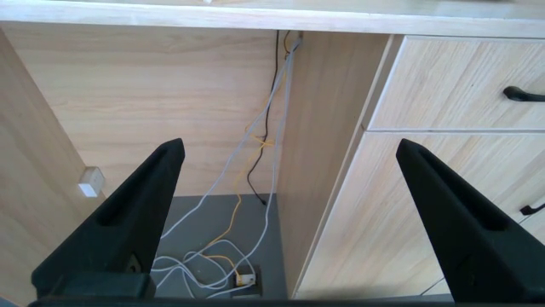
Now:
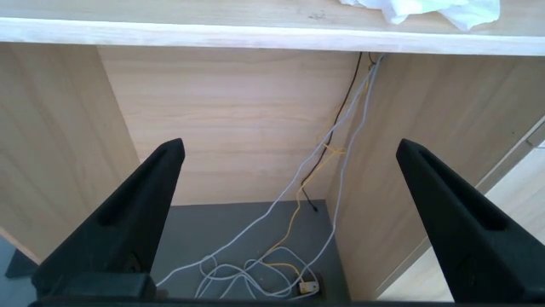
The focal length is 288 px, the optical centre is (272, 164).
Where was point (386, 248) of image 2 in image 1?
[301, 240]
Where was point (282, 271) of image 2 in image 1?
[220, 263]
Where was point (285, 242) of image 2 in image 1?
[228, 235]
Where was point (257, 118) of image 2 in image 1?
[187, 110]
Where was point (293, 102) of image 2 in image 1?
[220, 93]
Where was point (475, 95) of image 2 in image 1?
[338, 79]
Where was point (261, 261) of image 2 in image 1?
[201, 253]
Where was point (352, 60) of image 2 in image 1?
[270, 49]
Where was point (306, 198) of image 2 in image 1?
[253, 192]
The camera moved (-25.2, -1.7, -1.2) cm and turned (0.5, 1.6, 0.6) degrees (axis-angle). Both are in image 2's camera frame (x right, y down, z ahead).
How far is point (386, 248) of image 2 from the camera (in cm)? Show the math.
Match in image 1: (301, 240)
Lens distortion: small
Corrected for the turn = (301, 240) rotated by (-0.5, -1.6, -0.6) degrees = (294, 242)
Parallax in x = 294 - 386 = -92 px
Pixels from centre = 294 - 272 = 22 px
Depth = (focal length · move right - pixels from centre · move ahead) / parallax = (288 · (-25.2) - 22 · (-1.2)) / (-92) = (-7257.6 - (-26.4)) / (-92) = -7231.2 / (-92) = 78.6 cm
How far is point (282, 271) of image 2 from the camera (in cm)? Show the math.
Match in image 1: (220, 263)
Lens distortion: small
Corrected for the turn = (220, 263) rotated by (-0.5, -1.6, -0.6) degrees = (213, 267)
Parallax in x = 213 - 282 = -69 px
Pixels from centre = 213 - 272 = -59 px
Depth = (focal length · move right - pixels from centre · move ahead) / parallax = (288 · (-25.2) - (-59) · (-1.2)) / (-69) = (-7257.6 - 70.8) / (-69) = -7328.4 / (-69) = 106.2 cm
